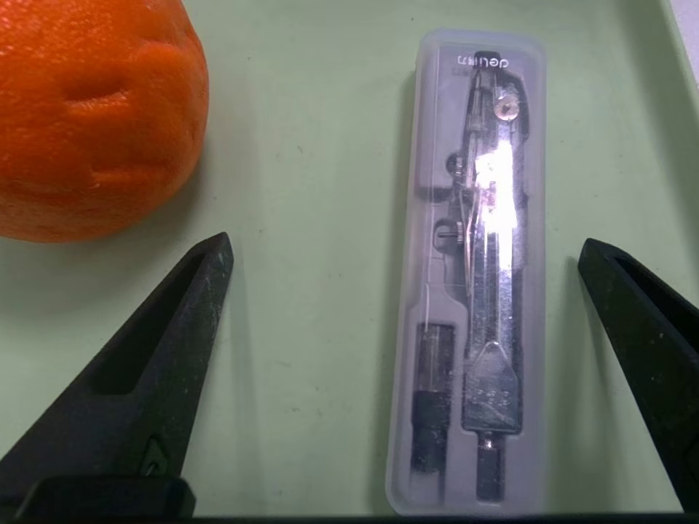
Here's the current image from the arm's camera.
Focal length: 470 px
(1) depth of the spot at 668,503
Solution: Roughly 11.4 centimeters
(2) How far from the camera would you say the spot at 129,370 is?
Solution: Roughly 8.2 centimeters
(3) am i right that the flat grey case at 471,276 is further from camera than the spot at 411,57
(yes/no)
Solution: No
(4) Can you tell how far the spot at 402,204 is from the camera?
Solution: Roughly 13.6 centimeters
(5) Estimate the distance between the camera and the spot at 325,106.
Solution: Roughly 14.4 centimeters
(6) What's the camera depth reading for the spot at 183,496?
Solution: Roughly 6.3 centimeters
